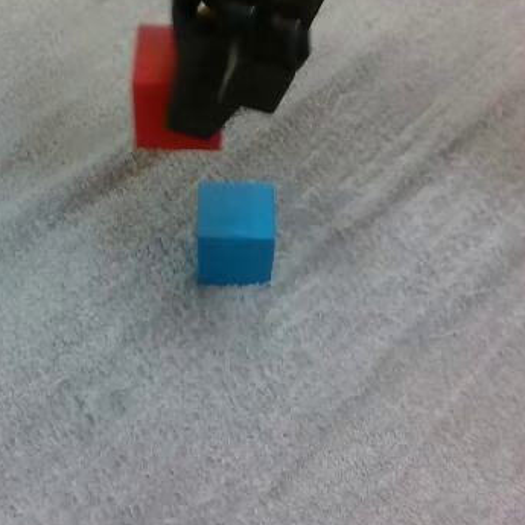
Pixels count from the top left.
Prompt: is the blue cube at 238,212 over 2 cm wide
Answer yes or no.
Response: yes

